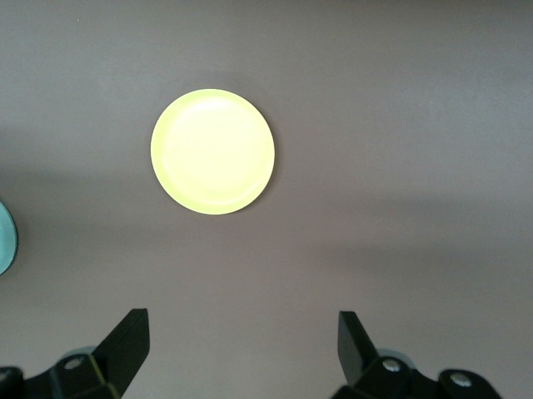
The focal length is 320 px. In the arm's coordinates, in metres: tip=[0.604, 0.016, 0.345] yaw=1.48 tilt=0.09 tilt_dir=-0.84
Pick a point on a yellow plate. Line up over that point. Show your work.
Yellow plate: pixel (211, 149)
Spot straight below the gripper: (273, 198)
Offset right in the picture: about -0.092 m
Offset up in the picture: about 0.078 m
Picture right, in the arm's axes = (cos(yaw), sin(yaw)) = (cos(1.48), sin(1.48)) = (0.091, 0.996)
Picture up, in the arm's axes = (-sin(yaw), cos(yaw)) = (-0.996, 0.091)
Move = offset right * picture right + offset up * picture up = -0.092 * (0.091, 0.996) + 0.078 * (-0.996, 0.091) = (-0.086, -0.085) m
Target = tip + move = (0.604, 0.016) + (-0.086, -0.085) = (0.518, -0.069) m
Distance to move = sqrt((-0.086)^2 + (-0.085)^2) = 0.121 m
Lined up before moving (within 0.02 m)? 0.121 >= 0.02, so no
